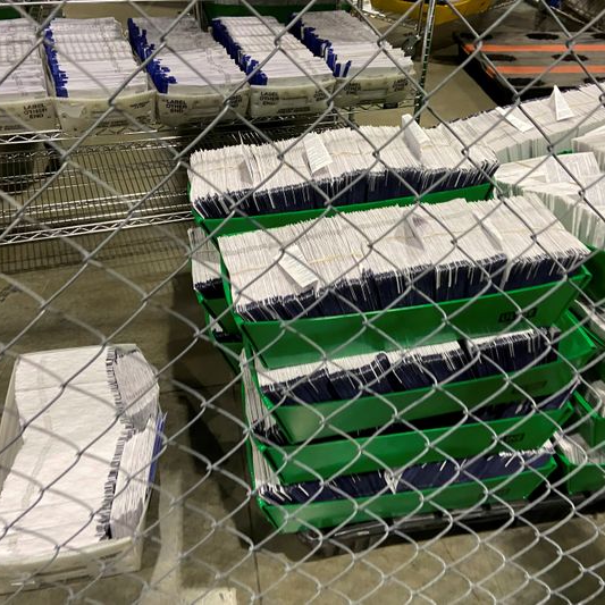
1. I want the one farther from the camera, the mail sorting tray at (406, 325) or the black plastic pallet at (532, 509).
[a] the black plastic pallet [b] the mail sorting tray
[a]
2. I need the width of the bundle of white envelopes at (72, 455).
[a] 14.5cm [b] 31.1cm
[b]
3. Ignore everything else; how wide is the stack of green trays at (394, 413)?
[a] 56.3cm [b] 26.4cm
[a]
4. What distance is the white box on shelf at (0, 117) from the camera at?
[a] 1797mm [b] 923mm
[a]
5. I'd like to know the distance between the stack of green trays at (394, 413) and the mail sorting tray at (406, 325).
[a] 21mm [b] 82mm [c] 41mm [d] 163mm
[d]
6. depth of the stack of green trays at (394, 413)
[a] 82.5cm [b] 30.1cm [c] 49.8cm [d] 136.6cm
[d]
